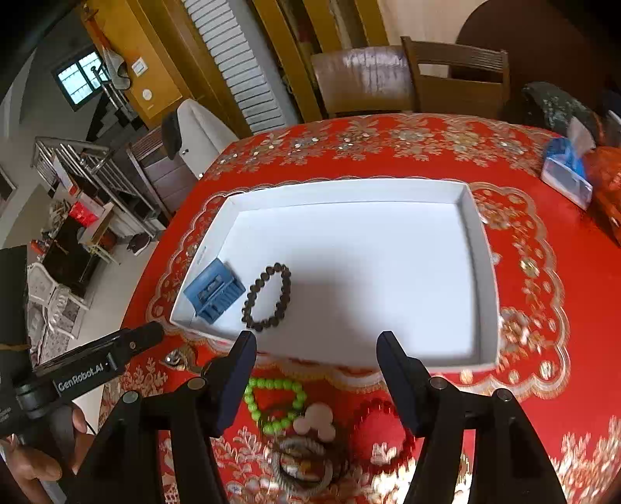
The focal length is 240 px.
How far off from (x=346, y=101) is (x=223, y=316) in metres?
0.88

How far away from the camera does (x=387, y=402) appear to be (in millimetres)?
175

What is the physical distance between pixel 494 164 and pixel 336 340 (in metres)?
0.36

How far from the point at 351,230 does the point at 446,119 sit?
37.3cm

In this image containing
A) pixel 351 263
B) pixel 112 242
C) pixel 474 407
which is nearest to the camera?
pixel 474 407

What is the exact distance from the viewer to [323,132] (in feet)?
1.44

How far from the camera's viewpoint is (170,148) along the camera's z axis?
2.266ft

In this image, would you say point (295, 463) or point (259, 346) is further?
point (259, 346)

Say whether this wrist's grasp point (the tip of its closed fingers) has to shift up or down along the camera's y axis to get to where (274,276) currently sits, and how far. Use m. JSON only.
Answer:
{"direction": "up", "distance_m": 0.035}

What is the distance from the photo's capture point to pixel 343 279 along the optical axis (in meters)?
0.24

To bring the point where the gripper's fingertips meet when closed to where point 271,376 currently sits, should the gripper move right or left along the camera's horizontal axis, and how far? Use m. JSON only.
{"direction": "left", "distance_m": 0.041}

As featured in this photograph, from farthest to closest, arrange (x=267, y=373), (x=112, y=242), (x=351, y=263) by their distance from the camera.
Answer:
(x=112, y=242)
(x=351, y=263)
(x=267, y=373)

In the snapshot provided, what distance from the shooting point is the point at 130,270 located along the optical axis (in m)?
1.80

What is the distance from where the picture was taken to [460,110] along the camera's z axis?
0.55m

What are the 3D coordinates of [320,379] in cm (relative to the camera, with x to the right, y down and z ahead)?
(0.6, 9.4, 20.2)

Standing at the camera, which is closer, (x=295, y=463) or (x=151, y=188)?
(x=295, y=463)

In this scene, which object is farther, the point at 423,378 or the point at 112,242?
the point at 112,242

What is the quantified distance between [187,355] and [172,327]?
7.6cm

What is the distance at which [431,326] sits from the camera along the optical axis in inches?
7.67

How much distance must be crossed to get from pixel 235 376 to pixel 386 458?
0.514ft

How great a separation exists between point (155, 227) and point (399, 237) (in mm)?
2337

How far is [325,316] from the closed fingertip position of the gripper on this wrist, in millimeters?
100

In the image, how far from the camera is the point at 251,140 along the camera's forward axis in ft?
1.72

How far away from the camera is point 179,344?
0.27m

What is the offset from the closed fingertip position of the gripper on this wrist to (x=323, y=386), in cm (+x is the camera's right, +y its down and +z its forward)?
(0.8, 6.3, 6.9)

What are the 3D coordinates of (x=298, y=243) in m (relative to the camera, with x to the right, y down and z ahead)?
(-0.018, -0.039, 0.288)

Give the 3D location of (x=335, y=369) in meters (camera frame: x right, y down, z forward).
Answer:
(0.020, 0.085, 0.203)
